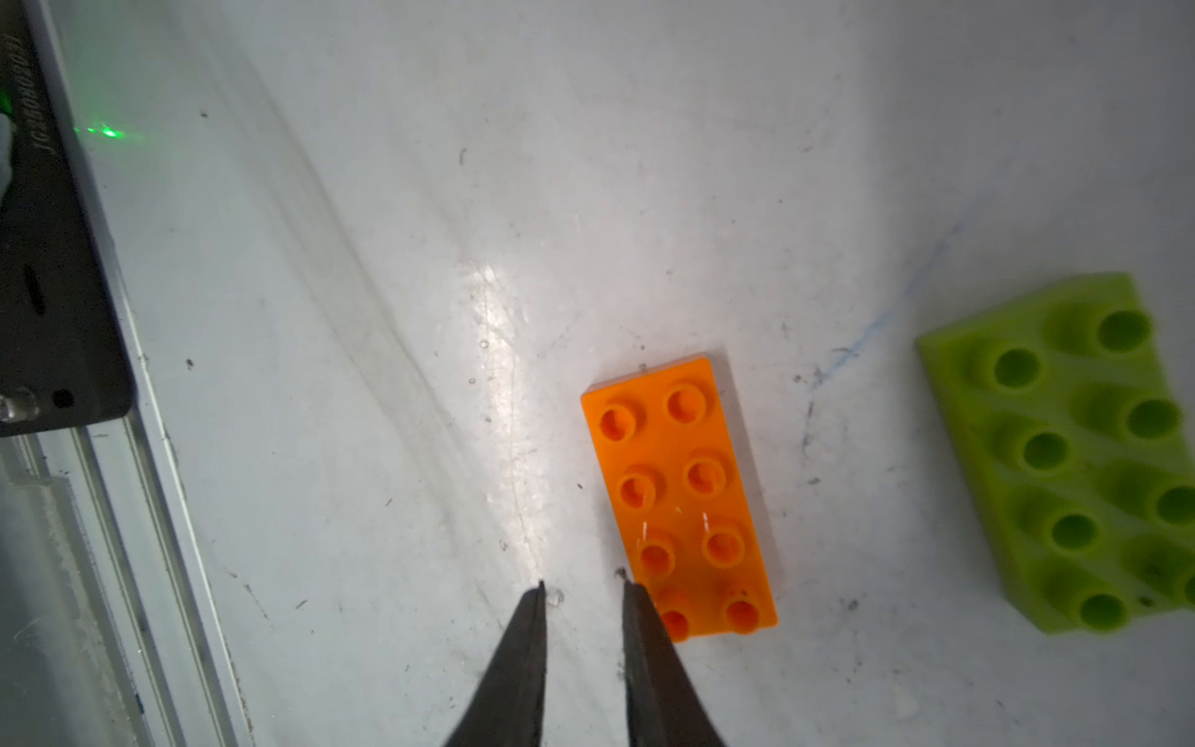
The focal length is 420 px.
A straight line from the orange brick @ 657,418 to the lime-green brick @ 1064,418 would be 8 centimeters long.
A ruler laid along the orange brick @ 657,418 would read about 6 centimeters.
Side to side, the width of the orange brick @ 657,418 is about 3 centimeters.
